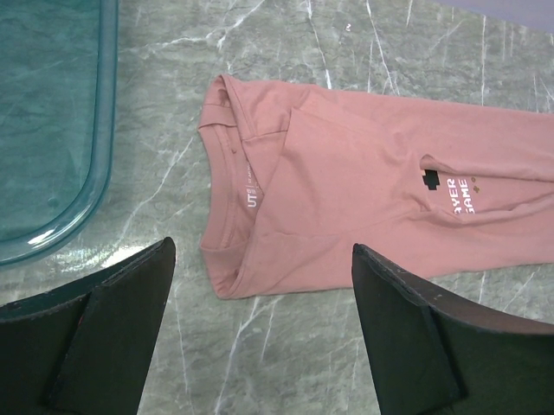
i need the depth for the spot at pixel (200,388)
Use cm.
That's 31.1 centimeters.

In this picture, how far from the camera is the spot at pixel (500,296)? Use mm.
The depth is 440 millimeters.

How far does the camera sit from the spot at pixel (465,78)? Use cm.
Roughly 52.2 centimeters from the viewpoint.

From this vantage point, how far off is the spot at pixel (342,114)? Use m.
Looks like 0.419 meters.

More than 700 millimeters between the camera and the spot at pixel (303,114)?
no

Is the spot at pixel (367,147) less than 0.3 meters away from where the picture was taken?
no

